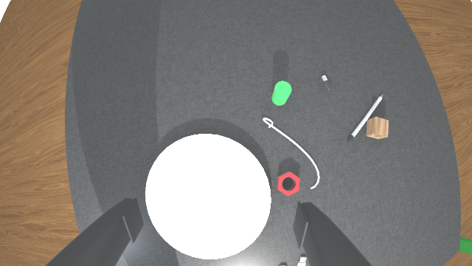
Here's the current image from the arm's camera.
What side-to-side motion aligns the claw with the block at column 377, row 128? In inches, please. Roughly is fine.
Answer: Right 11 in
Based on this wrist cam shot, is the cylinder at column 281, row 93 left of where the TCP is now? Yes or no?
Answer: No
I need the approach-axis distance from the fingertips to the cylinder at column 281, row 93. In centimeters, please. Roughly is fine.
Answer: About 28 cm
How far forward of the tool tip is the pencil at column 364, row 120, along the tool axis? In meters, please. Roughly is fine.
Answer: About 0.30 m
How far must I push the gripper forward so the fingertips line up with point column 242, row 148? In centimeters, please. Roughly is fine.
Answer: About 27 cm
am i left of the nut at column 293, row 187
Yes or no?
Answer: Yes
